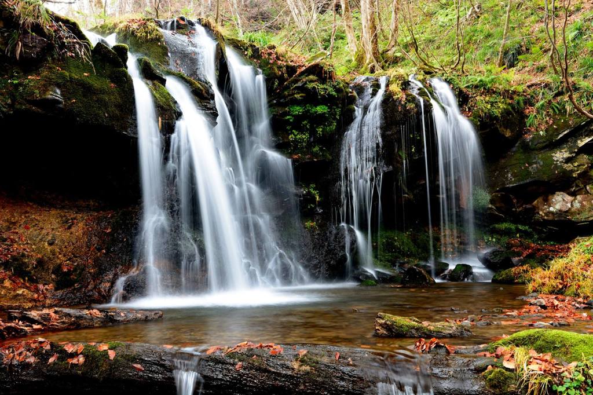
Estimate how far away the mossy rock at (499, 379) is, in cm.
315.6
